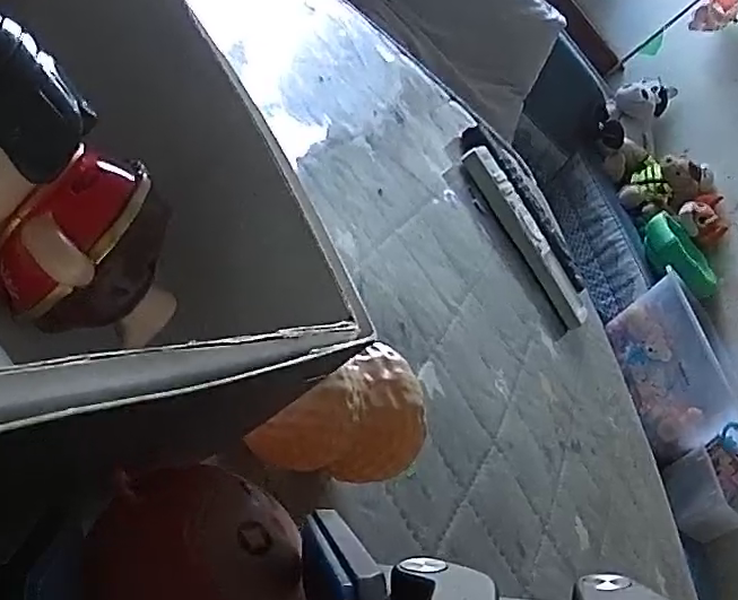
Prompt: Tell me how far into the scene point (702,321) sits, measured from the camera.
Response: 84.0 inches

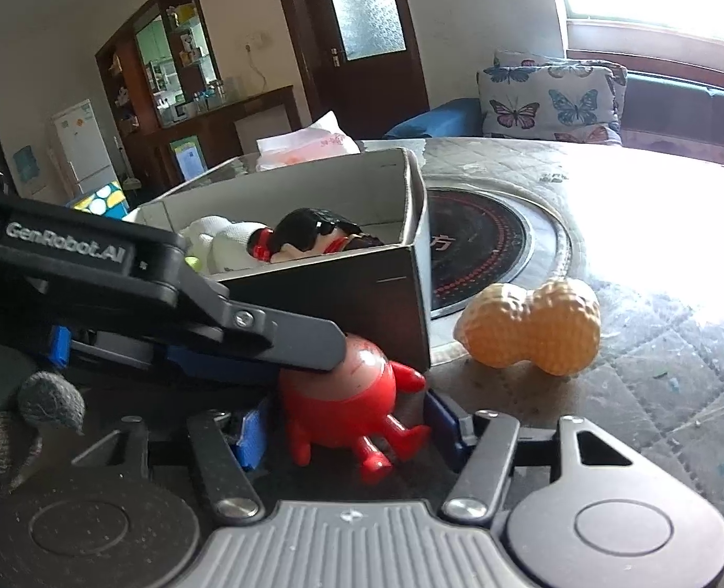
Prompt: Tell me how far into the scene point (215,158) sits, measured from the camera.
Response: 111.7 inches

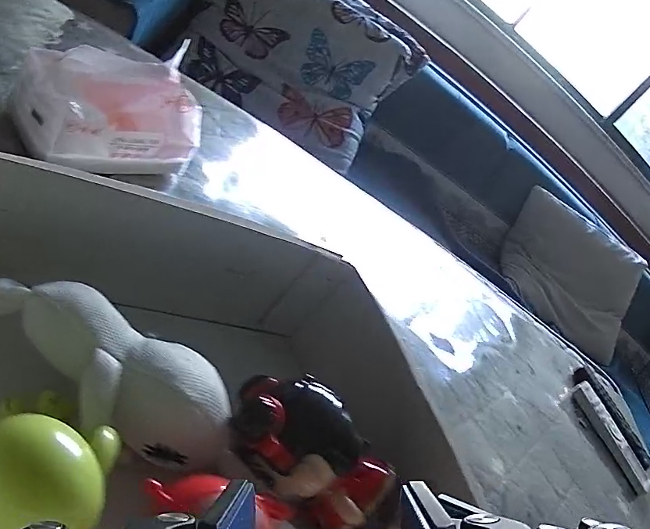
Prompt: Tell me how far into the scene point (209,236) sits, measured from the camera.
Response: 11.5 inches

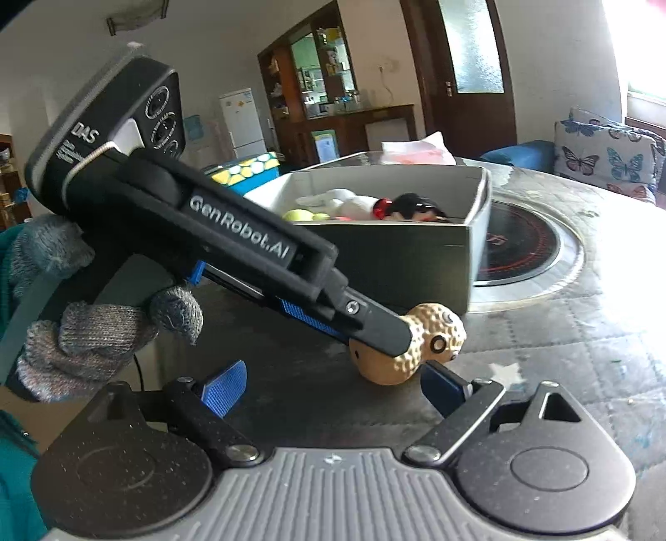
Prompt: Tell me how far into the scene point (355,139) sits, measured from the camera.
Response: 111.5 inches

